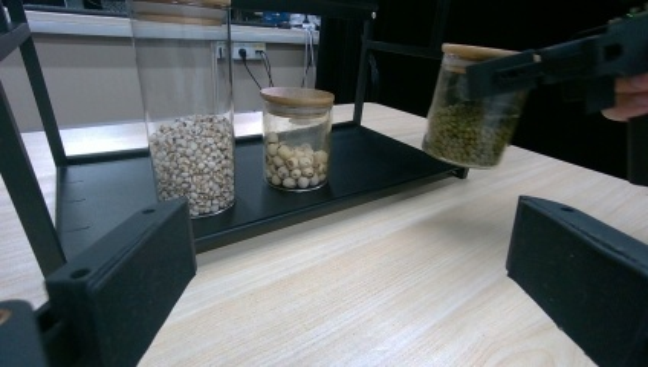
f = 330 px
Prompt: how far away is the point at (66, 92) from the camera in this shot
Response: 60.9 inches.

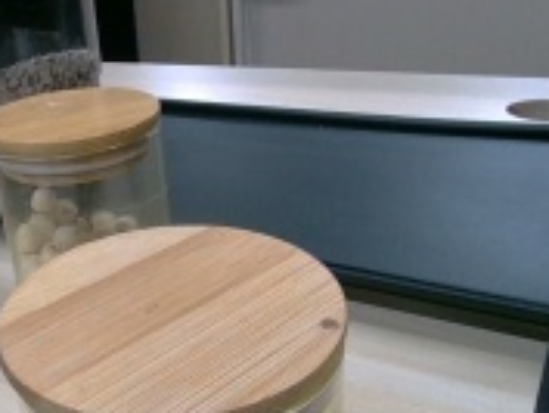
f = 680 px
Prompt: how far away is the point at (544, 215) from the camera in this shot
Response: 14.2 inches.

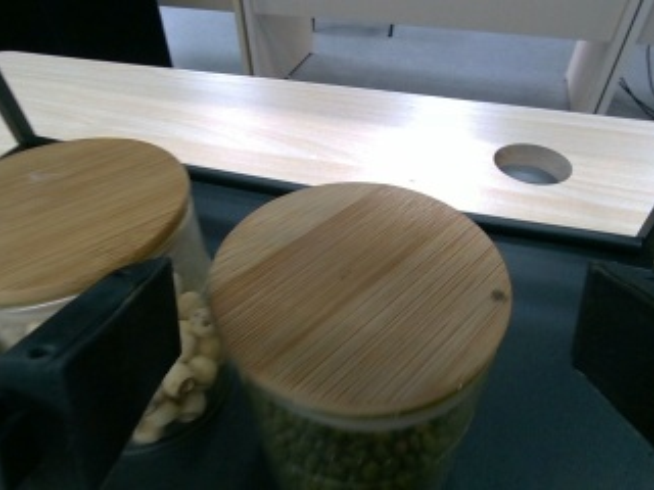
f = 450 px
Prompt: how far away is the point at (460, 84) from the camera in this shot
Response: 80.8 inches.

